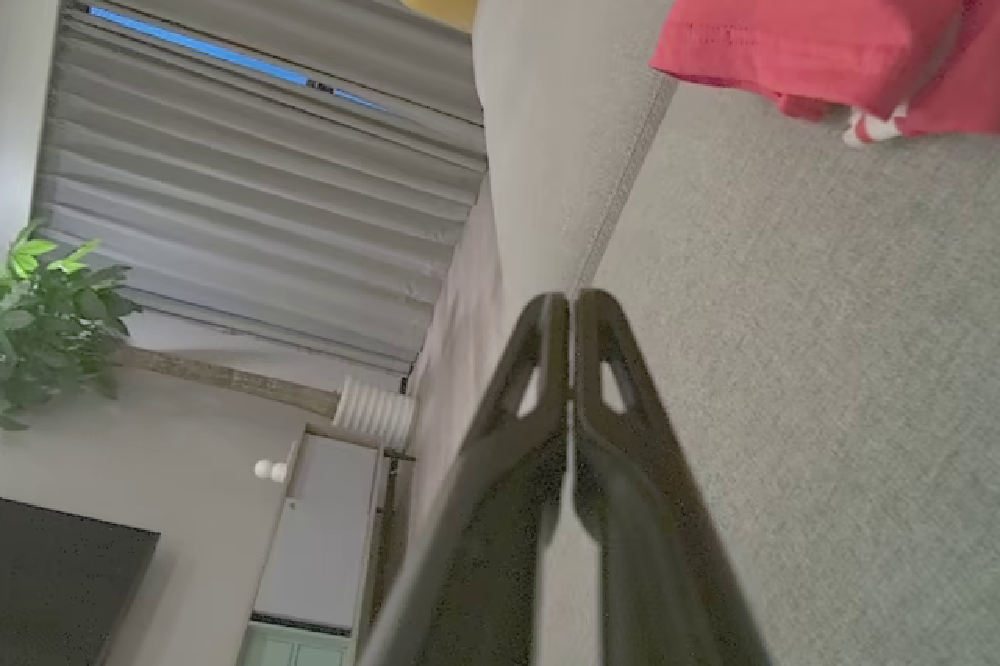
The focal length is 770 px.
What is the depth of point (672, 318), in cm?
30.8
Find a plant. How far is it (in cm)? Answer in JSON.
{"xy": [36, 330], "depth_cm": 305.1}
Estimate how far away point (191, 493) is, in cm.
307.8
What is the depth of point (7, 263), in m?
3.158
